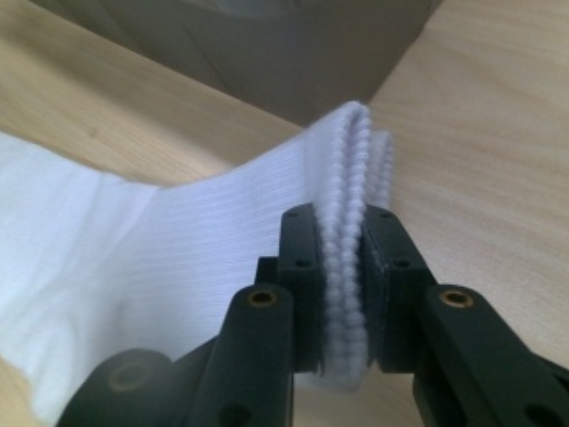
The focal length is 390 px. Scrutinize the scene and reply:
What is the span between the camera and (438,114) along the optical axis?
148mm

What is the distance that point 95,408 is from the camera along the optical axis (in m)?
0.051

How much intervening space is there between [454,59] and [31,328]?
20.5 centimetres

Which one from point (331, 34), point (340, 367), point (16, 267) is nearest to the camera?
point (340, 367)

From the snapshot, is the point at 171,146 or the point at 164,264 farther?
the point at 171,146

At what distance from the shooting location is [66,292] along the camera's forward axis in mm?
164

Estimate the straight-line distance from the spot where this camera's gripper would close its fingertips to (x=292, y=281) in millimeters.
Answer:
40

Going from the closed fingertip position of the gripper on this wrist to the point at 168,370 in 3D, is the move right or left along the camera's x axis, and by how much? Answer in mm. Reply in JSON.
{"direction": "left", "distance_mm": 31}

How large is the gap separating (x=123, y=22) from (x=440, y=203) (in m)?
0.158

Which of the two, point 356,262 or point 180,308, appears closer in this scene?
point 356,262

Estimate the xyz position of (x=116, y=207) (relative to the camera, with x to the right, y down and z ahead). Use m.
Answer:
(-0.074, -0.003, 0.174)

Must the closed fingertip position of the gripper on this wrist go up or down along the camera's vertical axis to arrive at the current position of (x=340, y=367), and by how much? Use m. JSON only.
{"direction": "down", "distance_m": 0.027}

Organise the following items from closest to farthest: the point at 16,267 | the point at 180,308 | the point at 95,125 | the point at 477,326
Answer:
the point at 477,326, the point at 180,308, the point at 16,267, the point at 95,125

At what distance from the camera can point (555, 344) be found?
10.9cm

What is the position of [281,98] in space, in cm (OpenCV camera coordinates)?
(-0.1, -4.1, 13.7)

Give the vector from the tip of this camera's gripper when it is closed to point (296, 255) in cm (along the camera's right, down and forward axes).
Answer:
(-1.1, 0.2, -3.3)

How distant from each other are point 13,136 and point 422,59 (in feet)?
0.709

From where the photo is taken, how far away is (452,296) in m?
0.068

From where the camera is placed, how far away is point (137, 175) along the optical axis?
18.0cm

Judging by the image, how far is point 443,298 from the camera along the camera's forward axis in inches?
2.62

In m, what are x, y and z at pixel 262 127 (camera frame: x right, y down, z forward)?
(-0.009, -0.038, 0.169)

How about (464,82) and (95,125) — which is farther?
(95,125)

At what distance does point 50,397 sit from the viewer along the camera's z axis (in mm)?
139

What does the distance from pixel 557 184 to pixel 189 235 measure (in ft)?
0.437

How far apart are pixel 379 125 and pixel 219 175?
6.9cm

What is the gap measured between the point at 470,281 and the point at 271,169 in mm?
81

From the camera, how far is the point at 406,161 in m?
0.144
